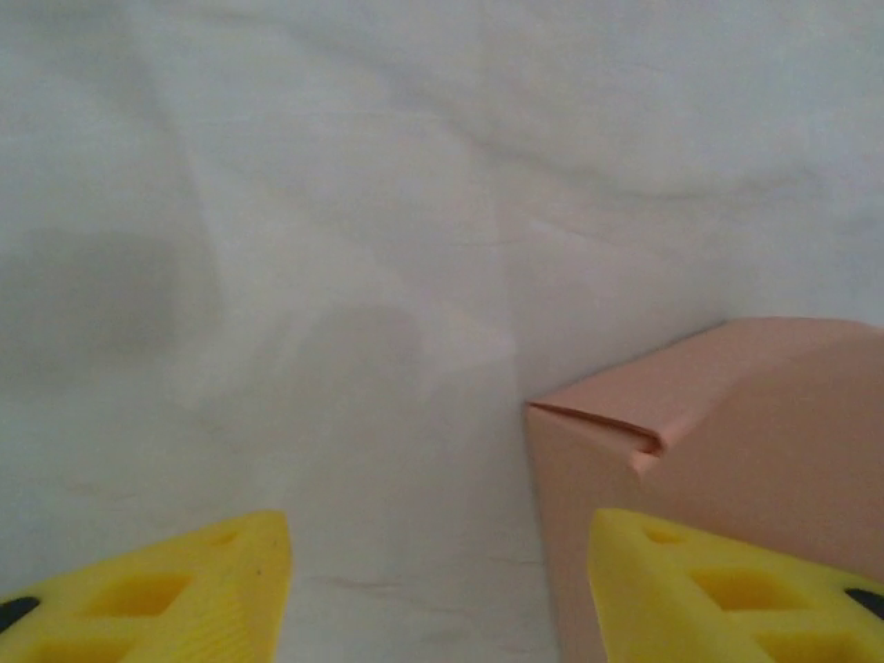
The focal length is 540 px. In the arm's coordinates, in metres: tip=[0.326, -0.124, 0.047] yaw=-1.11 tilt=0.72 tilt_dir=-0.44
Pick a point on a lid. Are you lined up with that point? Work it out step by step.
Lid: pixel (660, 394)
Where the gripper would land if lowered vertically: (359, 492)
Gap right in the picture ~ 0.068 m
Gap up in the picture ~ 0.018 m
Picture right, in the arm's axes = (cos(yaw), sin(yaw)) = (cos(-1.11), sin(-1.11)) = (0.445, -0.896)
Picture up, in the arm's axes = (-sin(yaw), cos(yaw)) = (0.896, 0.445)
Move = gap right * picture right + gap up * picture up = 0.068 * (0.445, -0.896) + 0.018 * (0.896, 0.445) = (0.046, -0.053) m
Target = tip + move = (0.326, -0.124) + (0.046, -0.053) = (0.372, -0.177) m
Distance to move = sqrt(0.046**2 + (-0.053)**2) = 0.070 m
Lined up (within 0.02 m)? 0.070 >= 0.02, so no
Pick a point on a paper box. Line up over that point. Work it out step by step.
Paper box: pixel (741, 434)
Where the gripper would land if lowered vertically: (359, 492)
Gap right in the picture ~ 0.068 m
Gap up in the picture ~ 0.011 m
Picture right, in the arm's axes = (cos(yaw), sin(yaw)) = (cos(-1.11), sin(-1.11)) = (0.445, -0.896)
Picture up, in the arm's axes = (-sin(yaw), cos(yaw)) = (0.896, 0.445)
Move = gap right * picture right + gap up * picture up = 0.068 * (0.445, -0.896) + 0.011 * (0.896, 0.445) = (0.040, -0.056) m
Target = tip + move = (0.326, -0.124) + (0.040, -0.056) = (0.366, -0.180) m
Distance to move = sqrt(0.040**2 + (-0.056)**2) = 0.069 m
Lined up before the move (within 0.02 m)? 0.069 >= 0.02, so no
